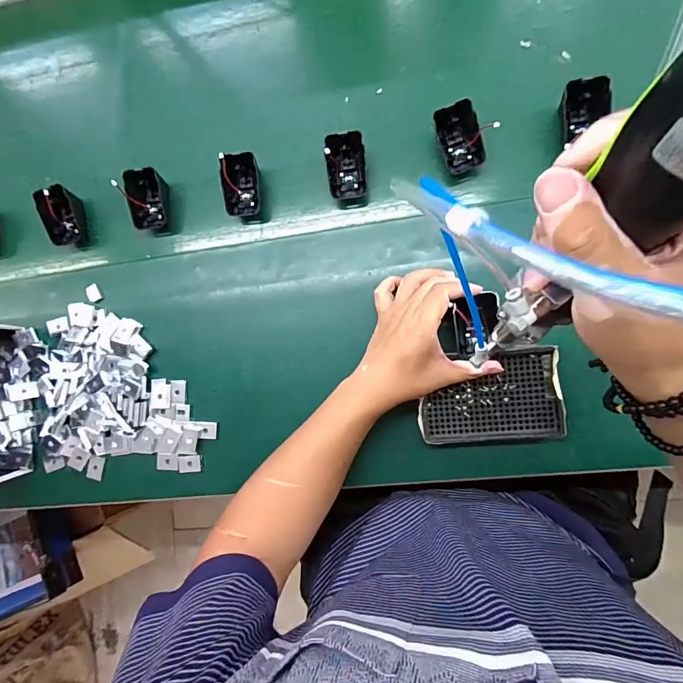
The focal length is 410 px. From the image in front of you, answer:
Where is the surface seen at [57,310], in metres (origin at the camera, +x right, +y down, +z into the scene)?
(-0.371, -0.040, 0.529)

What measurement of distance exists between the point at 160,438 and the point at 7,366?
225 millimetres

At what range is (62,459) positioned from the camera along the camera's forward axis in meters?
0.52

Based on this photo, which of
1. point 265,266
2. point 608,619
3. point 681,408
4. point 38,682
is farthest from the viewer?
point 38,682

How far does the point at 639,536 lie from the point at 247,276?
56.8 cm

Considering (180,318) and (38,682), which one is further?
(38,682)

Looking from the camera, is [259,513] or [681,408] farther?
[259,513]

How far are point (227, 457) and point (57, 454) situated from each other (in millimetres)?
219

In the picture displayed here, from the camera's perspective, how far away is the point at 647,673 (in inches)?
8.86

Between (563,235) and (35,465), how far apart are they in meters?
0.63

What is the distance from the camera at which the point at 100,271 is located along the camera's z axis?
52.0 cm

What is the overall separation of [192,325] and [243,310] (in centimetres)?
6.5

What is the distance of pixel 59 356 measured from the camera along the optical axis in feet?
1.65

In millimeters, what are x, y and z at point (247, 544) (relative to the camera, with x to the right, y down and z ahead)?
(-87, 189, 377)

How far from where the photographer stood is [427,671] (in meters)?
0.24

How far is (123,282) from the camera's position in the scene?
515 millimetres

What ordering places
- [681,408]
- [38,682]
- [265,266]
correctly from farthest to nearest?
[38,682] → [265,266] → [681,408]

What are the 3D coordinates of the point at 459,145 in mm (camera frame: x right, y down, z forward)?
(131, -216, 451)

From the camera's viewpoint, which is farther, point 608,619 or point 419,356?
point 419,356

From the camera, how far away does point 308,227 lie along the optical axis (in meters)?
0.51

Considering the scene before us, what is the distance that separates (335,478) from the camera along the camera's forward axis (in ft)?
1.39

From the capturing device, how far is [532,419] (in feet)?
1.39

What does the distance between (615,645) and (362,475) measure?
279 mm
